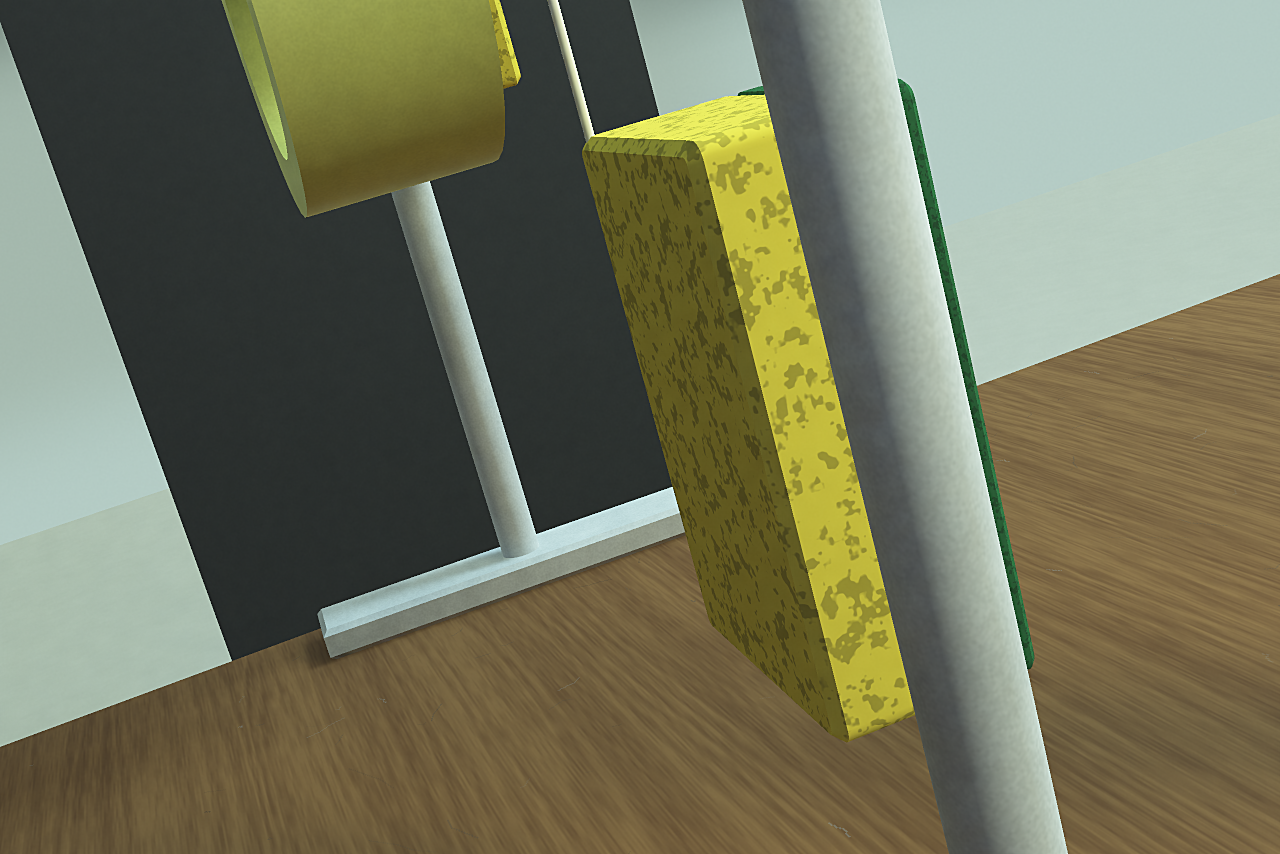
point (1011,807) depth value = 0.19 meters
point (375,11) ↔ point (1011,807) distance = 0.22 meters
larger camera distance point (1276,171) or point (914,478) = point (1276,171)
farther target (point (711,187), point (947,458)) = point (711,187)
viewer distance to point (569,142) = 1.39 meters
